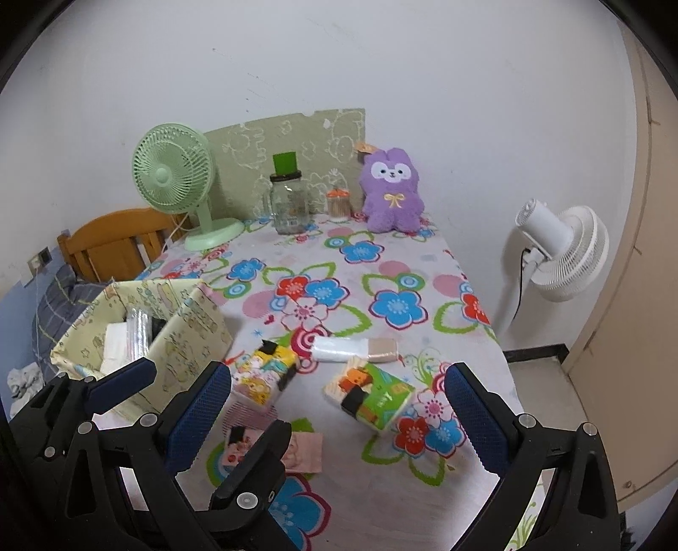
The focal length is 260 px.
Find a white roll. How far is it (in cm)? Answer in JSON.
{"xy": [339, 349], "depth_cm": 27.2}
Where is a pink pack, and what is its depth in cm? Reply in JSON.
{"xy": [303, 452], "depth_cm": 18.9}
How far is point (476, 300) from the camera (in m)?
0.345
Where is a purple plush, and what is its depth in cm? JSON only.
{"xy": [391, 191], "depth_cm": 51.8}
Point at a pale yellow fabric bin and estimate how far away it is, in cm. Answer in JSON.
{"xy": [191, 335], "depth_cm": 22.6}
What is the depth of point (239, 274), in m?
0.454
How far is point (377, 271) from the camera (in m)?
0.424
